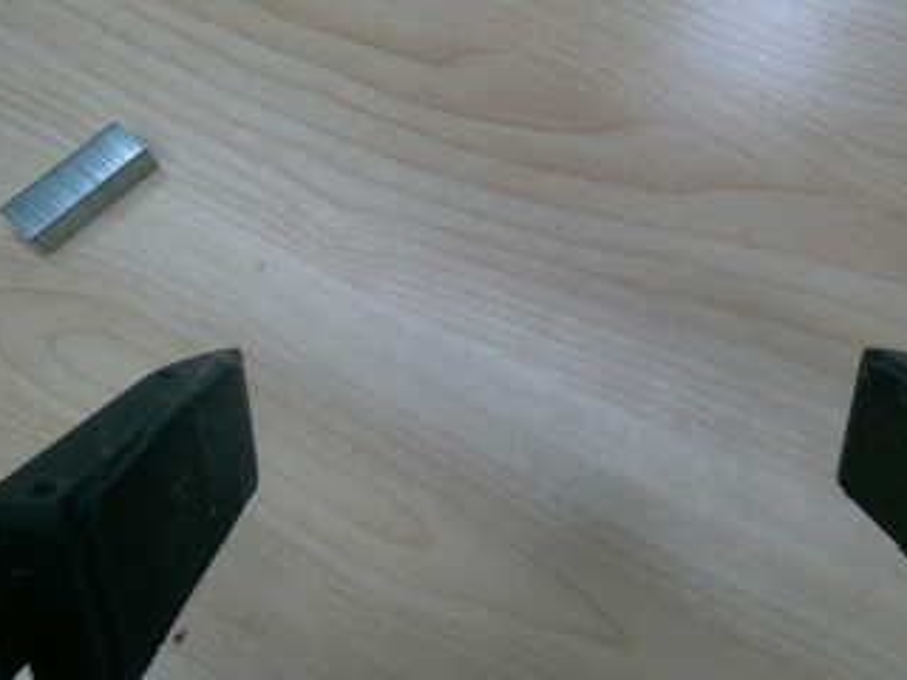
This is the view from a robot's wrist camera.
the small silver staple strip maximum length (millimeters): 36
